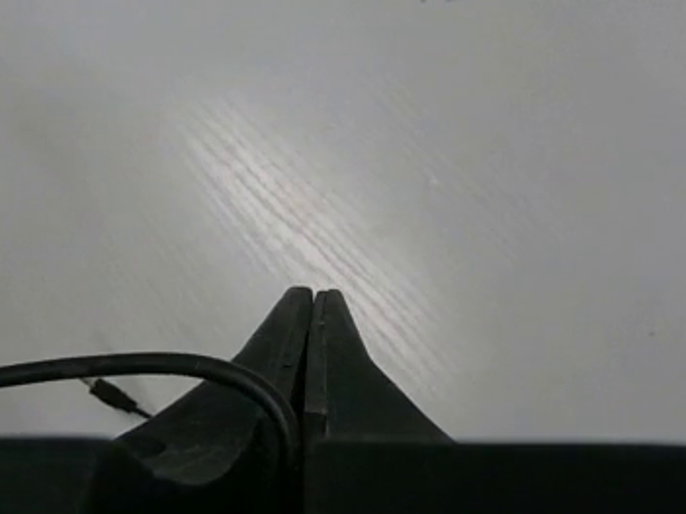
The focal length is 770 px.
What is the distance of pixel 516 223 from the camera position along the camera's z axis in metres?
0.329

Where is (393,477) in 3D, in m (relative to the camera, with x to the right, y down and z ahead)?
(0.002, 0.009, 0.033)

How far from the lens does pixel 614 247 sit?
0.320 m

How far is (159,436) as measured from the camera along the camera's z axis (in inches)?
3.08

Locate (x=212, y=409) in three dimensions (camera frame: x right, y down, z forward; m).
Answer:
(-0.015, 0.017, 0.088)

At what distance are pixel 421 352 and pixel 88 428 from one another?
146mm

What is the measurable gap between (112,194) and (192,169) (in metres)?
0.040

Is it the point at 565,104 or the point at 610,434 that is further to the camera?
the point at 565,104

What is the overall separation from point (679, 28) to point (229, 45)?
0.210 meters

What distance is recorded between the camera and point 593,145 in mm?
332

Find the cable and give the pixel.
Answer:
[114, 395]

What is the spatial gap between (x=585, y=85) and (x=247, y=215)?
16.3 centimetres

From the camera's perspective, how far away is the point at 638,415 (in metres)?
0.304

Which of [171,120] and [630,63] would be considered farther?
[171,120]

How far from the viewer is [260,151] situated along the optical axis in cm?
35.6

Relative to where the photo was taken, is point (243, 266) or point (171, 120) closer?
point (243, 266)

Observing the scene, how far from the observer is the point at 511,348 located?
12.49 inches

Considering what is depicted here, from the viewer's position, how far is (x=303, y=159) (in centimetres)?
35.1
